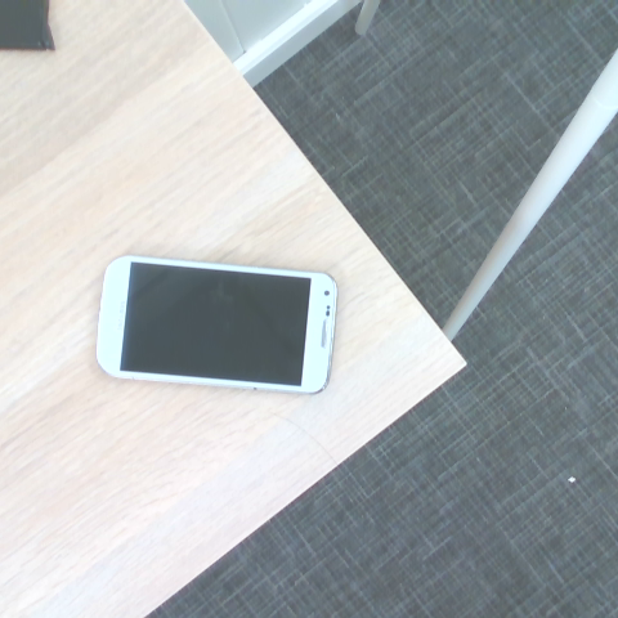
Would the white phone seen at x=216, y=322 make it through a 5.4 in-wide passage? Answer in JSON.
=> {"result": true}
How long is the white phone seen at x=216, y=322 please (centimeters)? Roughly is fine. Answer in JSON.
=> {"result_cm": 13}
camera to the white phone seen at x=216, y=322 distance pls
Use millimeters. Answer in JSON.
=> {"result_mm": 436}
